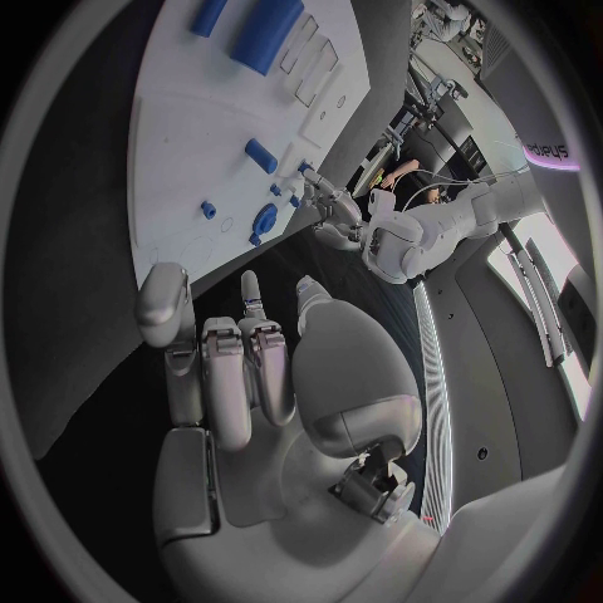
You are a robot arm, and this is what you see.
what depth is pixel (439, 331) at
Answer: 169.6 cm
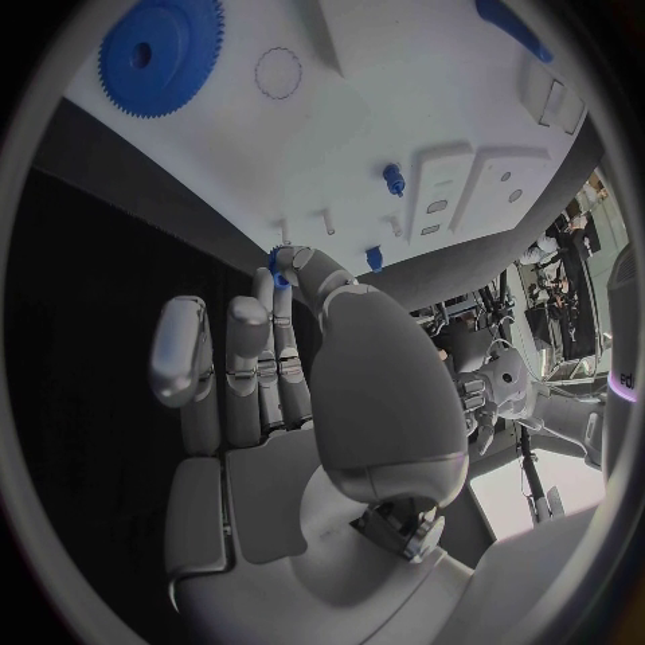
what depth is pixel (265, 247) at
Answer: 17.9 cm
